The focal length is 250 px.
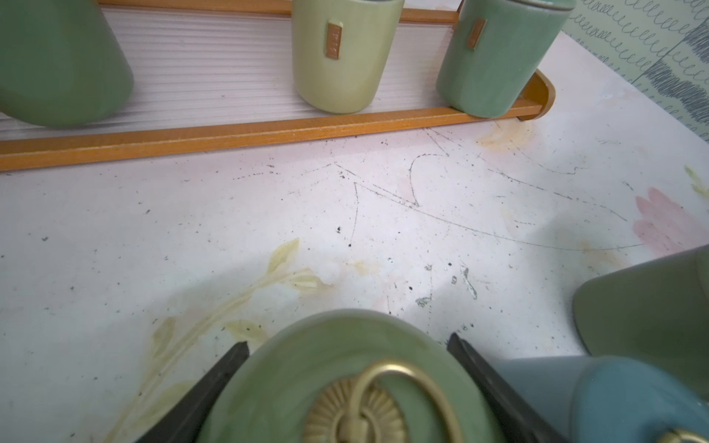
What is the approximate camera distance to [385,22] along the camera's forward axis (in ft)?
0.549

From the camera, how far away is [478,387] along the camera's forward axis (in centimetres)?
7.2

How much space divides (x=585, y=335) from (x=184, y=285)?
27.2 centimetres

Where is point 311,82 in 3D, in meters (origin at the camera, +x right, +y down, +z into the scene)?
(-0.030, -0.098, 0.197)

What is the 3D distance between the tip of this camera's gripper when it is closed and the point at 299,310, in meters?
0.066

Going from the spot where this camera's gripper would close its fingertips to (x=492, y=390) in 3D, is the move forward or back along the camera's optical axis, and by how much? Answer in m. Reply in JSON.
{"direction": "back", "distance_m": 0.030}

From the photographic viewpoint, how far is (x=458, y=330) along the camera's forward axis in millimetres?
168

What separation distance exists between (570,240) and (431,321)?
164 mm

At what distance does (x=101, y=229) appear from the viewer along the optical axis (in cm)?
15.3

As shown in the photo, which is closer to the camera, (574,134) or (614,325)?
(614,325)

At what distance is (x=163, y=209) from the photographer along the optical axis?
16.6cm

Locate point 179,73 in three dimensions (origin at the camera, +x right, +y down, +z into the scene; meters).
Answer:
(-0.146, -0.114, 0.214)

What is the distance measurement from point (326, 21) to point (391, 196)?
0.123 metres

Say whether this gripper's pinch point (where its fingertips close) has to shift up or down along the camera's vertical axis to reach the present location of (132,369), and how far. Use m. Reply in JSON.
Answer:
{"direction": "down", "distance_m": 0.023}

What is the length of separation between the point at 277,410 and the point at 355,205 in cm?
15.1

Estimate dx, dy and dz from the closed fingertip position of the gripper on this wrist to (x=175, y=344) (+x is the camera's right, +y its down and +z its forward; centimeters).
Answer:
(-9.4, 1.5, 3.9)

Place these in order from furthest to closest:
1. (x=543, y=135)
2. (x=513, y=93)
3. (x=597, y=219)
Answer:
(x=543, y=135) → (x=597, y=219) → (x=513, y=93)

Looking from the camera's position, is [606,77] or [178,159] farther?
[606,77]

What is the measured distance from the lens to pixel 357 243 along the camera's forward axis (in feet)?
0.600

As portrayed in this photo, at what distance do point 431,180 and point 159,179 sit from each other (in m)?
0.214

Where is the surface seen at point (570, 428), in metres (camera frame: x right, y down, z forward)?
(0.076, 0.069, 0.085)

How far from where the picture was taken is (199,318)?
14.2 centimetres

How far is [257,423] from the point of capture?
2.19 inches

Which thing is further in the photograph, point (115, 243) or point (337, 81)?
point (337, 81)

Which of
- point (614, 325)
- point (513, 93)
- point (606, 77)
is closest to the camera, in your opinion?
point (614, 325)

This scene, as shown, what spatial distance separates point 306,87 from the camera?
20.4cm

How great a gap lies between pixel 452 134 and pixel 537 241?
123mm
